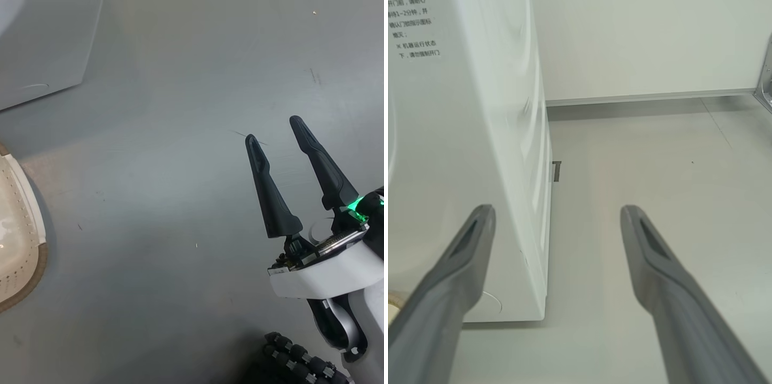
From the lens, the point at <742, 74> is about 81.5 centimetres away.
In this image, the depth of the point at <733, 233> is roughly 59.8 centimetres.
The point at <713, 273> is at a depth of 53.9 centimetres.
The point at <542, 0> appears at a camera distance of 66.9 centimetres.
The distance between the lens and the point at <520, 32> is 38.6 centimetres.
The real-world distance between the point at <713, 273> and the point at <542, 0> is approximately 62.6 centimetres.
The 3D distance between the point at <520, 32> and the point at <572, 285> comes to 37.6 centimetres.
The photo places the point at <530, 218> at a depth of 37.9 centimetres.
